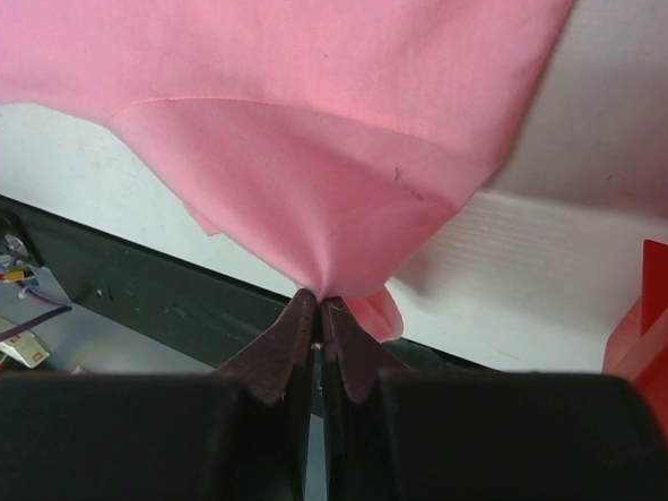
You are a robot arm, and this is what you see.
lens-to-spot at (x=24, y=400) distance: 3.1 centimeters
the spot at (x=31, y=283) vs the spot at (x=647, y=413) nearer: The spot at (x=647, y=413)
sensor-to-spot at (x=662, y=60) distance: 11.9 centimeters
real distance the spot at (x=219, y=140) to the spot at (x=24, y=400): 18.1 centimeters
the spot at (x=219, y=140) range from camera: 19.9 centimeters
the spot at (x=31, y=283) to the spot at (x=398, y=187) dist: 53.2 centimeters
